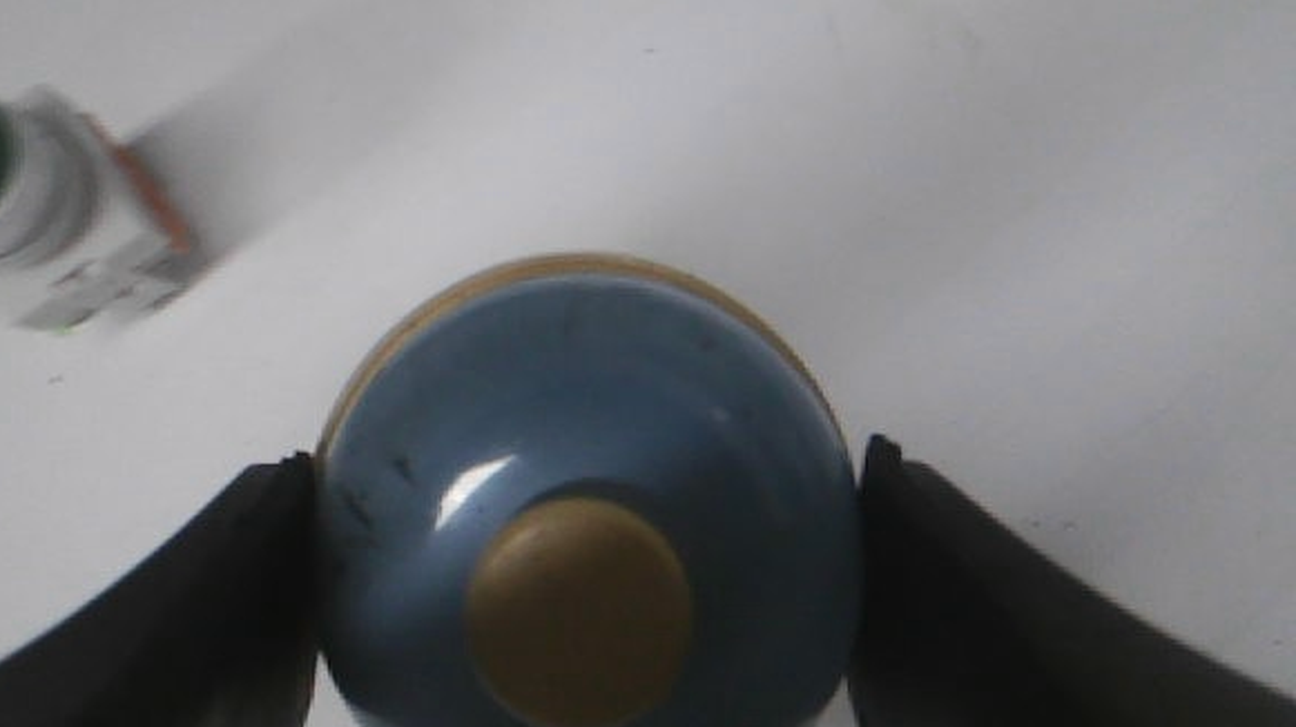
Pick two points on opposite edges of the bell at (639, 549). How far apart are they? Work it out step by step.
Actual span ≈ 5.1 cm
Endpoints: (320, 549), (857, 549)
Span in the image = 857 - 320 = 537 px
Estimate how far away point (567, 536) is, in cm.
8.8
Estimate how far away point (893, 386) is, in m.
0.244
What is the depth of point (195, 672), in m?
0.085
